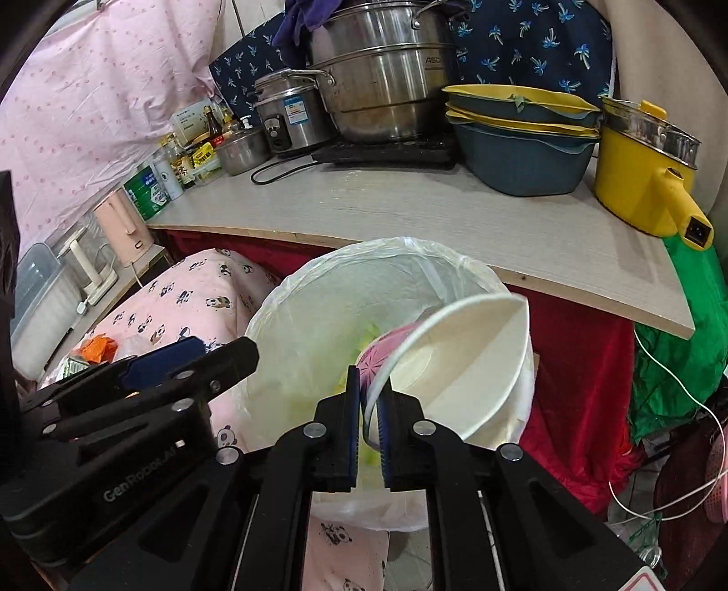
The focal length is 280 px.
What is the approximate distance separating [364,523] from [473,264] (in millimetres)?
224

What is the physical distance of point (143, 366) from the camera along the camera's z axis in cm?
11.1

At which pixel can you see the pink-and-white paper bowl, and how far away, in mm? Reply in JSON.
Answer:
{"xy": [463, 363], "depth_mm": 143}

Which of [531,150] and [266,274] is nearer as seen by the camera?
[531,150]

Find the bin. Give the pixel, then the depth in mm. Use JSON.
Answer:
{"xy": [409, 247], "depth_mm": 270}

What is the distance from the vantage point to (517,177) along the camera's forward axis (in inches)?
11.69

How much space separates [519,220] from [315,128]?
22.65 inches

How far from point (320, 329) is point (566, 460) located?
585 millimetres

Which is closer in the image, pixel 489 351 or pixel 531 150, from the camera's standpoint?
pixel 489 351

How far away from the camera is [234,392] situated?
0.232 meters

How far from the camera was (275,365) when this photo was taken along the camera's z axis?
0.895 feet

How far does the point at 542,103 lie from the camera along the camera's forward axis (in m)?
0.201

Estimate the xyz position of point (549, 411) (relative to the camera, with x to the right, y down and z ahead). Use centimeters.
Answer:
(39.0, 22.5, 47.6)

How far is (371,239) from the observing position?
0.309 meters

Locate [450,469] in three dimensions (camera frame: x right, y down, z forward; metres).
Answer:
(0.021, 0.041, 0.060)

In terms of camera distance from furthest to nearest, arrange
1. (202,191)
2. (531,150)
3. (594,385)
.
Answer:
(202,191), (594,385), (531,150)

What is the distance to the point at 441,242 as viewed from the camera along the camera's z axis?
28.2 cm

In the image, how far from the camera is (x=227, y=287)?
1.240 feet

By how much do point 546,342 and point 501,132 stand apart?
1.099 ft
